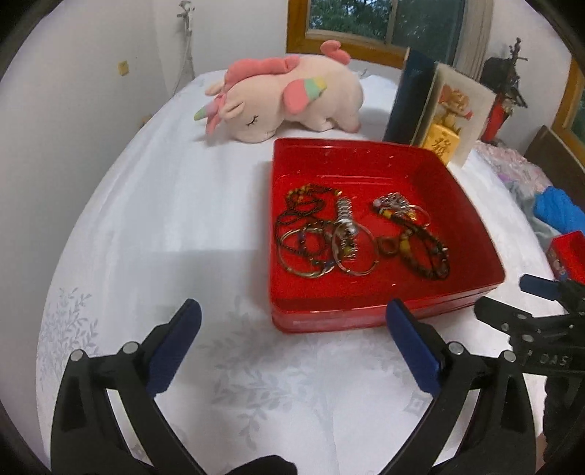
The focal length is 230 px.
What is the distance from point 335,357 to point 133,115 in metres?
1.581

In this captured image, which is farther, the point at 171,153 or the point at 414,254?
the point at 171,153

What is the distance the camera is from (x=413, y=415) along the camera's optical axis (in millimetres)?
144

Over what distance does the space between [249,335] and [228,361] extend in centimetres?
3.2

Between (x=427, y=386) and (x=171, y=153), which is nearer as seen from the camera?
(x=427, y=386)

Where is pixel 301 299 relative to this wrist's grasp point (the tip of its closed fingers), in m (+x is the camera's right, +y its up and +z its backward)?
(0.009, -0.024, -0.089)

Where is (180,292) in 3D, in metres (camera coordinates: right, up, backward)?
(-0.123, -0.057, -0.219)

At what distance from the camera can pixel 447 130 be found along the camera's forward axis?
0.315m

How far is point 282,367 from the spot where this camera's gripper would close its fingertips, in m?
0.095

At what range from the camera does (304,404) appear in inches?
6.29

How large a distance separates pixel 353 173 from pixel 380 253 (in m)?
0.140

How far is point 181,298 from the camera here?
0.215 meters

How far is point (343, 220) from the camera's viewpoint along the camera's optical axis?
268 millimetres

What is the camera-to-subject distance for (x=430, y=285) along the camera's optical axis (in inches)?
8.91

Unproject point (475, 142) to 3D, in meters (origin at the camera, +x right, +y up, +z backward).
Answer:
(0.392, 0.211, -0.330)

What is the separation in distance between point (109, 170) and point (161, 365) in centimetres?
51.5

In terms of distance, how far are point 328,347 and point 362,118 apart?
51.3cm

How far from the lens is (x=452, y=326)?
0.195 m

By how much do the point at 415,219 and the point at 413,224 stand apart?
0.023m

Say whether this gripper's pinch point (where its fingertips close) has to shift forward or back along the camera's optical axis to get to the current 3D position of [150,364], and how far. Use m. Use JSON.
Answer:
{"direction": "back", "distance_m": 0.073}

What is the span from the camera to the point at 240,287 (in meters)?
0.225

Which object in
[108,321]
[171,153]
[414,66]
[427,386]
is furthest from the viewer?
[171,153]

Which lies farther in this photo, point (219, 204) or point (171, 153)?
point (171, 153)

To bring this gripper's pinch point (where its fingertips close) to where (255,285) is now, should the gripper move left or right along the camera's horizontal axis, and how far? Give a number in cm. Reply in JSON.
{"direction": "left", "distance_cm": 3.9}

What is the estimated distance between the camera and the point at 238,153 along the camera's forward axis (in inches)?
14.27

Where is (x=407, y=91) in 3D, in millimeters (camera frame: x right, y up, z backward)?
(194, 252, -283)

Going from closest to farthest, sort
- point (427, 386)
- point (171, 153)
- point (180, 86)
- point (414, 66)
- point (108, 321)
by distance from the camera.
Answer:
point (427, 386)
point (108, 321)
point (414, 66)
point (171, 153)
point (180, 86)
